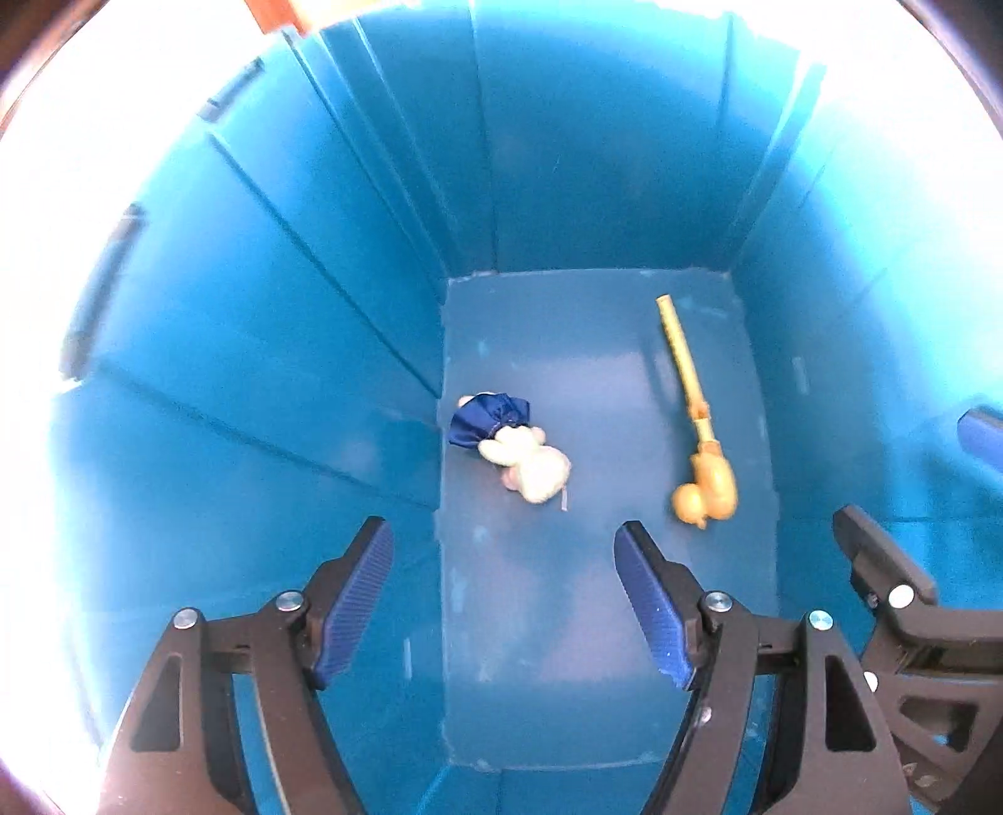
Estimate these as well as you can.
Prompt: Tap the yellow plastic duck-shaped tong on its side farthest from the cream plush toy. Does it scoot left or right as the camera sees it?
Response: Left

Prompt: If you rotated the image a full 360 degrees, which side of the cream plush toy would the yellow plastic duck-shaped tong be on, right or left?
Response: Right

